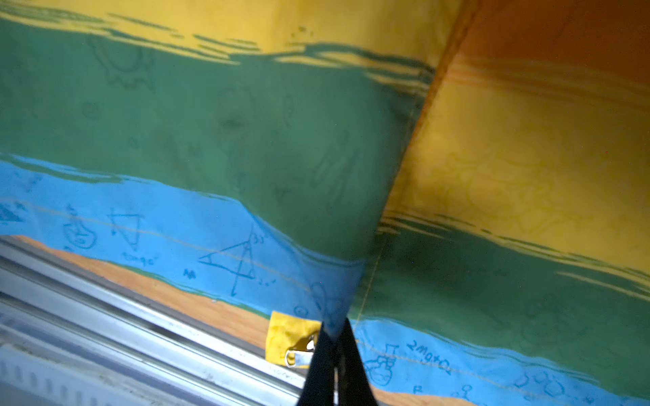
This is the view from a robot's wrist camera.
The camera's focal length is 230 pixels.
How much extra distance from the camera does the metal rail at (105, 334) have compared with the spot at (396, 168)? Use cm. 6.0
How much extra distance from the camera does the spot at (372, 311) have compared with the spot at (269, 61)? Use cm. 3.3
How far does the camera sit from the spot at (314, 129)? Use cm. 7.8
I want to know how far the spot at (249, 91) is from the camera. Use cm. 7.7
How far back from the lens is the spot at (532, 226)? Use cm. 8.7
Find the depth of the spot at (276, 98). Use cm. 7.7
Can you measure the metal rail at (105, 334) to the spot at (532, 226)? Use cm. 23.6
